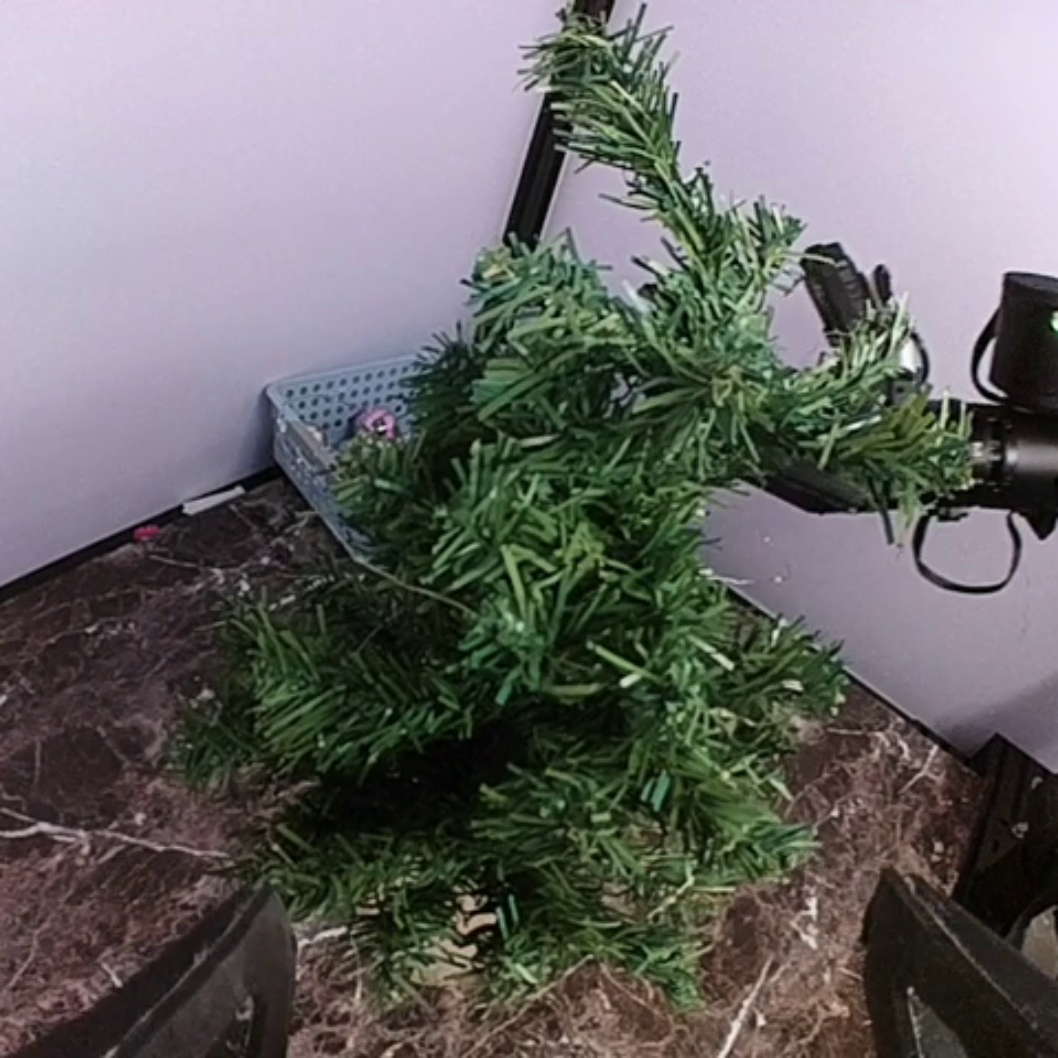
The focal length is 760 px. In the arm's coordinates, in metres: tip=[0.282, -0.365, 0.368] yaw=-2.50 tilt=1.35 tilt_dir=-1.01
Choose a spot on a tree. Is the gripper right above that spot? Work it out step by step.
Tree: pixel (560, 640)
Where the gripper would land: below the picture
Offset right in the picture ≈ 0.005 m
Offset up in the picture ≈ 0.086 m
Picture right, in the arm's axes = (cos(yaw), sin(yaw)) = (cos(-2.50), sin(-2.50)) = (-0.801, -0.598)
Picture up, in the arm's axes = (-sin(yaw), cos(yaw)) = (0.598, -0.801)
Move = offset right × picture right + offset up × picture up = 0.005 × (-0.801, -0.598) + 0.086 × (0.598, -0.801) = (0.047, -0.072) m
Goal = tip + move = (0.282, -0.365) + (0.047, -0.072) = (0.329, -0.437) m
Length of the move = √(0.047² + (-0.072)²) = 0.086 m
Lined up (within 0.02 m)? 0.086 ≥ 0.02, so no
